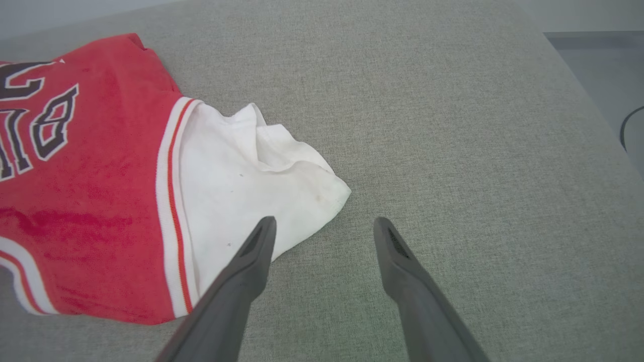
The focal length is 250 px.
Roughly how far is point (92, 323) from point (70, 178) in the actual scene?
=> About 101mm apart.
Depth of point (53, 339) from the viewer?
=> Maybe 151mm.
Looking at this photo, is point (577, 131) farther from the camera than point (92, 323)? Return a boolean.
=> true
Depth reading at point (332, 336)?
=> Around 147mm.
